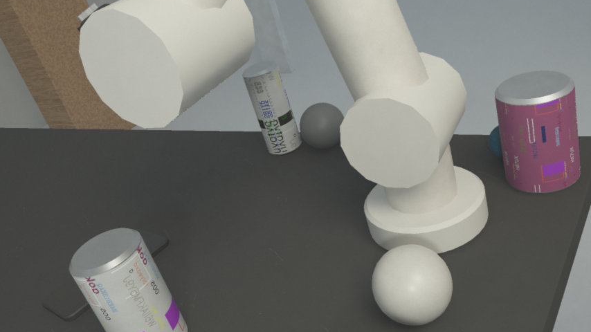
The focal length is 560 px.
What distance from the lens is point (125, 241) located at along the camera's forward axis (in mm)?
496

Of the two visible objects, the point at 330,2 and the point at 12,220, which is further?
the point at 12,220

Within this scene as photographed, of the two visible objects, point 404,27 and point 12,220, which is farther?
point 12,220

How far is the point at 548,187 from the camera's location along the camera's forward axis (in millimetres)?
572

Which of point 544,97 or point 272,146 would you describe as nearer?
point 544,97

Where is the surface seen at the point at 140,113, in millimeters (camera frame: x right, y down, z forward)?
(-120, -40, 433)

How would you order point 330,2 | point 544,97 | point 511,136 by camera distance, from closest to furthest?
point 330,2
point 544,97
point 511,136

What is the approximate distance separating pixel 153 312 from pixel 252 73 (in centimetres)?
38.7

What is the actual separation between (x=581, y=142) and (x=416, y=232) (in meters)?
0.256

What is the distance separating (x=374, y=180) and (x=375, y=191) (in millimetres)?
79

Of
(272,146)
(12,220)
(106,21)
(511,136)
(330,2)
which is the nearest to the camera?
(106,21)

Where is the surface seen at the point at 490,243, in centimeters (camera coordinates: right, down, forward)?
(18.8, 7.4, 54.0)

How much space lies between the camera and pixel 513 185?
1.960 ft

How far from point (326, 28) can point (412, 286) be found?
0.759 ft

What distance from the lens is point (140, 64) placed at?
0.404m

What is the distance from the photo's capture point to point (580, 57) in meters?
2.353

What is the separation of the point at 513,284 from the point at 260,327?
0.232 m

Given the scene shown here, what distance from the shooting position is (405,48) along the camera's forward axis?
492mm

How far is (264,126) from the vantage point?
0.820 metres

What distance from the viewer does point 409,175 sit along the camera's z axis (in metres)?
0.515

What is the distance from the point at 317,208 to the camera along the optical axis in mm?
684

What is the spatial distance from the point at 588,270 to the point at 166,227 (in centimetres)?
106.2

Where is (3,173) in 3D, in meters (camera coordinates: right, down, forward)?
(-0.594, 0.016, 1.144)
